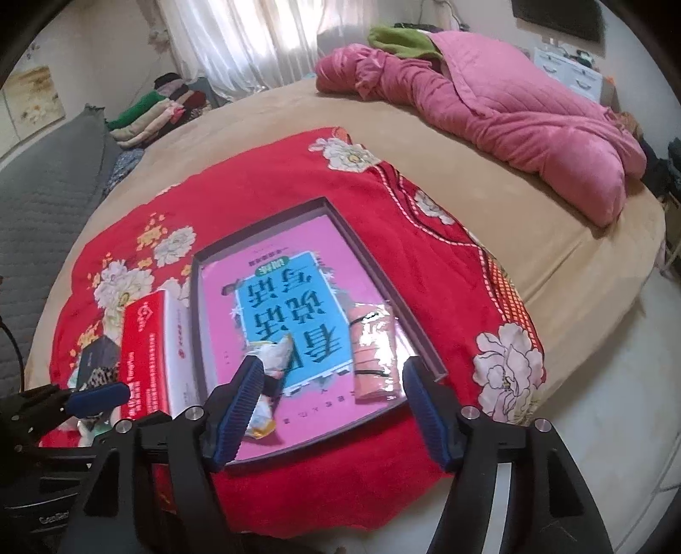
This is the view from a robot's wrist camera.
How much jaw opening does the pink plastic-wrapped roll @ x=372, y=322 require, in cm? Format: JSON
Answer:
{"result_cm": 4.1}
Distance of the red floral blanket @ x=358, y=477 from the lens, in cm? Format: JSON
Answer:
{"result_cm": 19.2}
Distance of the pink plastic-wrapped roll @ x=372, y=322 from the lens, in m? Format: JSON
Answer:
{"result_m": 0.254}
